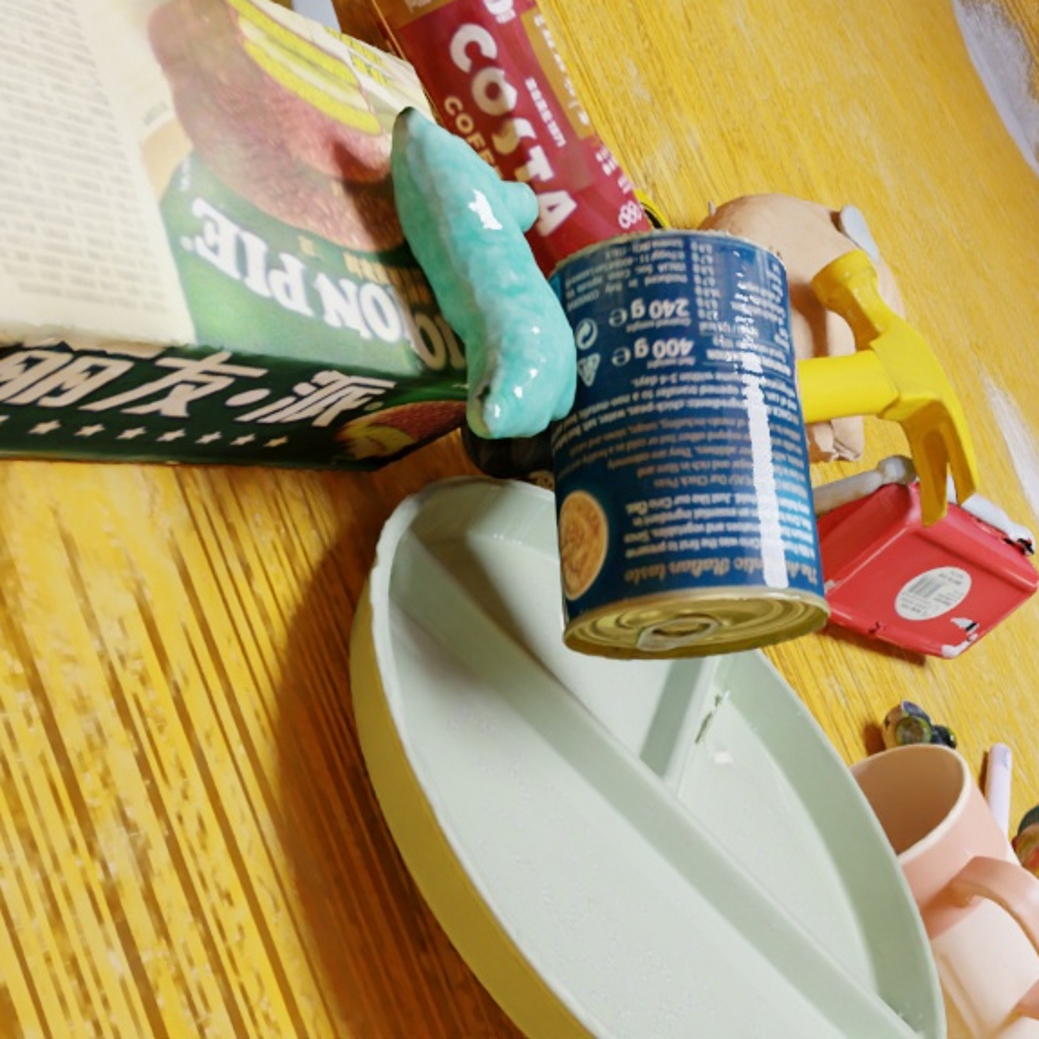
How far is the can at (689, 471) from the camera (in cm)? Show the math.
Endpoints: (665, 232), (697, 656)
Real size ~ 12.4 cm
Apparent size = sqrt((697 - 665)**2 + (656 - 232)**2) = 425 px
Focal length ~ 1660 px
Distance = focal length * real size / apparent size = 1660 * 12.4 / 425 = 48.4 cm
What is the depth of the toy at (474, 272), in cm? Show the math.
Endpoints: (413, 108), (525, 438)
Real size ~ 9.4 cm
Apparent size = sqrt((525 - 413)**2 + (438 - 108)**2) = 348 px
Distance = focal length * real size / apparent size = 1660 * 9.4 / 348 = 44.8 cm
